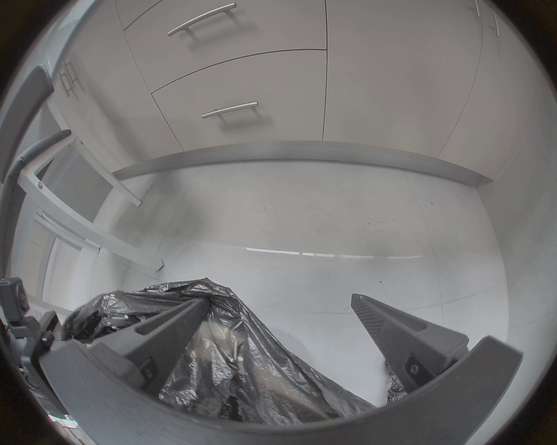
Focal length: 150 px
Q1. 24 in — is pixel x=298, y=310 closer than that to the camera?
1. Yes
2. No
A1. 1

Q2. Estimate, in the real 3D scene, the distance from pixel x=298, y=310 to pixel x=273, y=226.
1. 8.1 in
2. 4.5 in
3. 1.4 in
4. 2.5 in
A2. 1

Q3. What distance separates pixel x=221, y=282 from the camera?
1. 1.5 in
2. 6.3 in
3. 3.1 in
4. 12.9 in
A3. 4

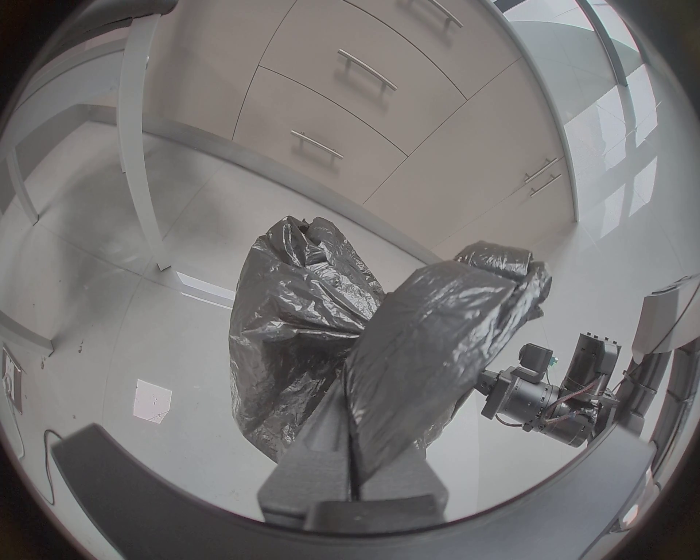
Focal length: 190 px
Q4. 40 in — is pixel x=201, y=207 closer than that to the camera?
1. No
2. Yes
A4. 2

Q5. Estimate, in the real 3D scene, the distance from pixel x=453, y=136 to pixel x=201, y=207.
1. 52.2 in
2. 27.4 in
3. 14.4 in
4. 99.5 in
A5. 2

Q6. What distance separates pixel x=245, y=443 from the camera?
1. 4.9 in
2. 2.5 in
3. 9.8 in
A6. 3

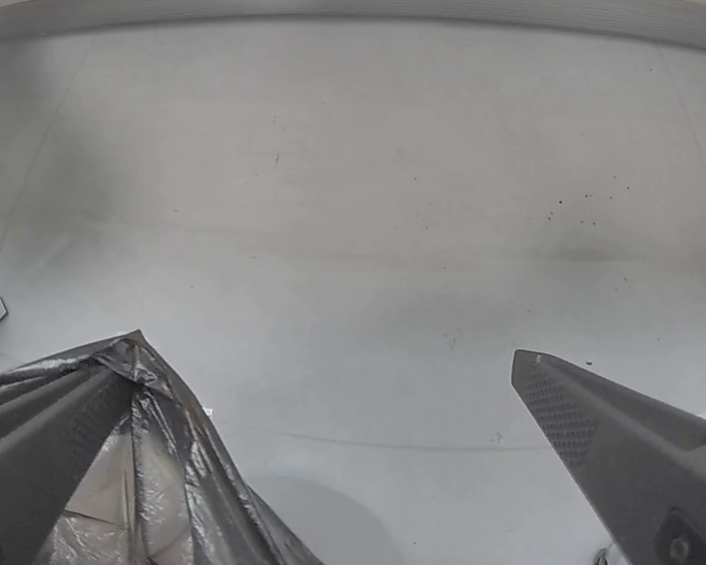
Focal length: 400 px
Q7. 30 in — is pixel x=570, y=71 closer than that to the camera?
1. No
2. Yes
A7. 2

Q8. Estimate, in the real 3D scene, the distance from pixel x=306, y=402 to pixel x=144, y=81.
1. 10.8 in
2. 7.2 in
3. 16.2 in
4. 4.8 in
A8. 3

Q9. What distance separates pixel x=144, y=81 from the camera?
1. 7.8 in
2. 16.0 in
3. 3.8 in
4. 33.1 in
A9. 2

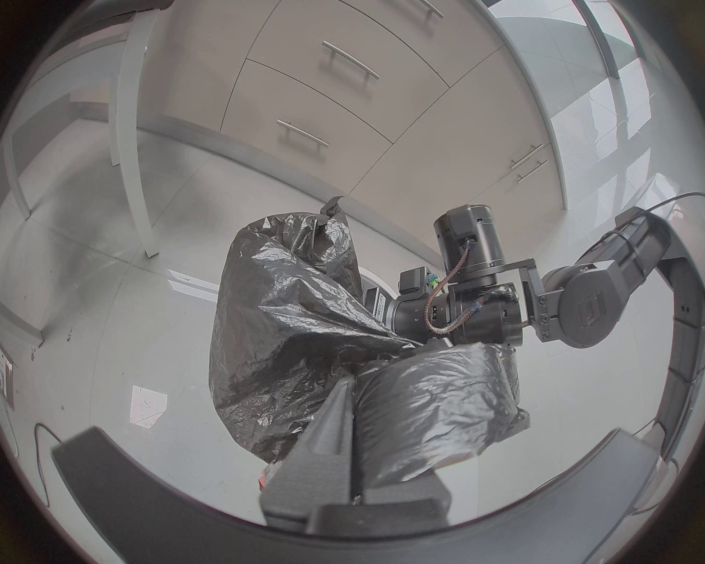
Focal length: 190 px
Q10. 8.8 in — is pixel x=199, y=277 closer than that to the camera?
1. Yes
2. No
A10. 2

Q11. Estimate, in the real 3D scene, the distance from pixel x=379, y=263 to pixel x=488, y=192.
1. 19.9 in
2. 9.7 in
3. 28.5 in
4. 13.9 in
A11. 1

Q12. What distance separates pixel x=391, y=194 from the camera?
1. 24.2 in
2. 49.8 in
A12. 1

